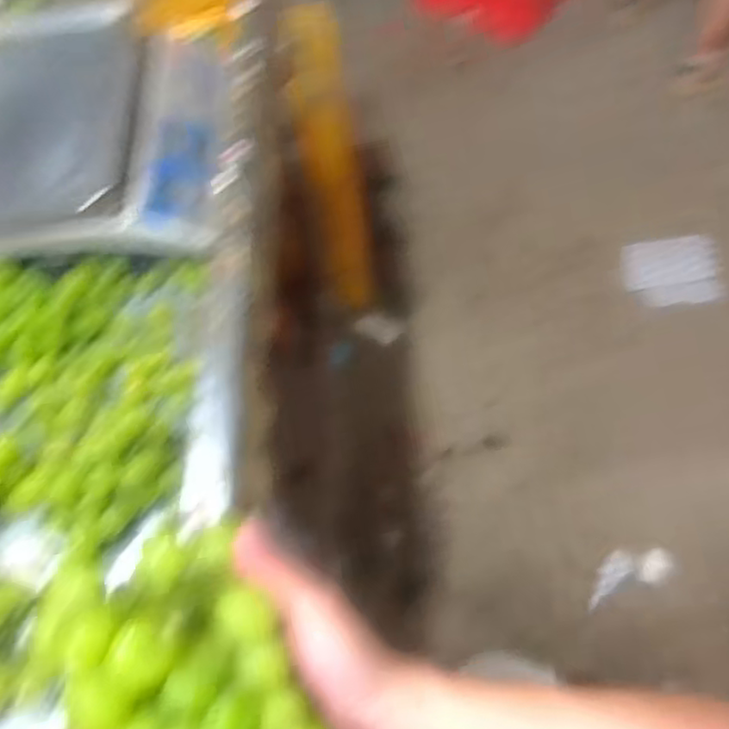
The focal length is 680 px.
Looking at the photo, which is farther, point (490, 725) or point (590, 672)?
point (590, 672)

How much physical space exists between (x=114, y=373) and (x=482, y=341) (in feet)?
3.41

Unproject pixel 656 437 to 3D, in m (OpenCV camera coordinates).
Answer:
(0.661, 0.167, 1.488)

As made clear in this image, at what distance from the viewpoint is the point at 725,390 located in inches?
58.97

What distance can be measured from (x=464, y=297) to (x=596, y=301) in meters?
0.33

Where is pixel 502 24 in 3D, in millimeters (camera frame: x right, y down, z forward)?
(425, -1024, 2086)

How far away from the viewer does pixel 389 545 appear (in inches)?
52.52

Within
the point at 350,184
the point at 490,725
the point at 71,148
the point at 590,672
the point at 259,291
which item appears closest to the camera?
the point at 490,725

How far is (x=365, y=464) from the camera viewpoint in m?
1.38

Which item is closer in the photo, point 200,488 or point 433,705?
point 433,705

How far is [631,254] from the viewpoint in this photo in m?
1.62

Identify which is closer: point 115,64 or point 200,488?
point 200,488

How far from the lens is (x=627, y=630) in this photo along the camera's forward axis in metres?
1.29

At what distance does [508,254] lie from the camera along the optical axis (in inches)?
65.49

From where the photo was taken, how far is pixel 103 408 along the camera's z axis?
2.202 ft

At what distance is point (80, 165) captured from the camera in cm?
78.2

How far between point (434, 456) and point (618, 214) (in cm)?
78.1

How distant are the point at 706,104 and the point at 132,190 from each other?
5.159 ft

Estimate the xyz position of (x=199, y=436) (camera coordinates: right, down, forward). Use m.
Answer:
(-0.140, 0.063, 0.584)

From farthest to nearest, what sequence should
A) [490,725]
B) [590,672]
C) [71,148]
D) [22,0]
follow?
[590,672] > [22,0] > [71,148] > [490,725]

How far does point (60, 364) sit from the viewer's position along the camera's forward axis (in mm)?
685

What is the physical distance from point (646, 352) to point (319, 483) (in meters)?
0.85

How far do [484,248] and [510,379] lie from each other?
0.33 meters
